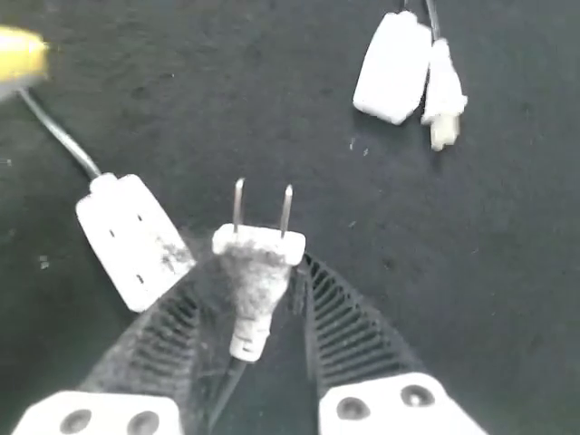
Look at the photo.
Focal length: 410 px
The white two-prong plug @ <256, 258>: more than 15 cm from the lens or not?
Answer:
no
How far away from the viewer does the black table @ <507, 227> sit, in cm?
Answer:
The depth is 22.0 cm.
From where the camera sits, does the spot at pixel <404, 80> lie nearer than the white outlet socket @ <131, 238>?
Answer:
no
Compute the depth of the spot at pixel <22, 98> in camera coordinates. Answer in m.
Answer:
Looks like 0.184 m.
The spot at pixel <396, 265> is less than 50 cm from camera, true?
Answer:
yes
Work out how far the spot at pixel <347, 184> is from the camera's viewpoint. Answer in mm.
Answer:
Looks like 207 mm.
